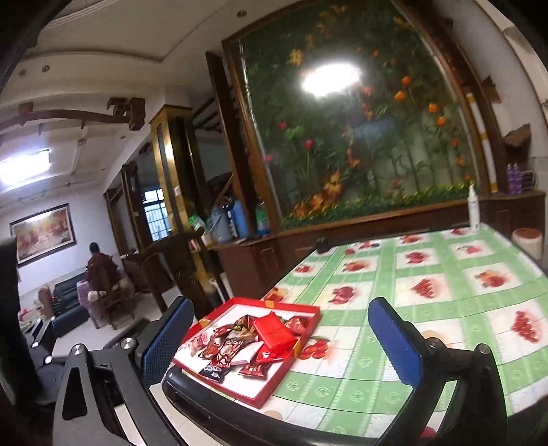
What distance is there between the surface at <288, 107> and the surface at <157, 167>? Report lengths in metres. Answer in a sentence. A string stretched from the surface at <288, 107> to the surface at <157, 167> would measure 1.82 metres.
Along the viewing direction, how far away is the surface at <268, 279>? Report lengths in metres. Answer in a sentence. The picture puts the surface at <268, 279> at a depth of 1.84 metres.
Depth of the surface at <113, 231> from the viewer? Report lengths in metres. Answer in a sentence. The surface at <113, 231> has a depth from the camera of 3.88 metres.
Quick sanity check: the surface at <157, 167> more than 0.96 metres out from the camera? yes
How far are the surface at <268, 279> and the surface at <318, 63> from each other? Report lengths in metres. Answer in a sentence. In the real scene, the surface at <268, 279> and the surface at <318, 63> are separated by 1.92 metres, point to point.
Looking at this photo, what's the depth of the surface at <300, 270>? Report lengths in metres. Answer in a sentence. Relative to the camera, the surface at <300, 270> sits at a depth of 0.77 metres.
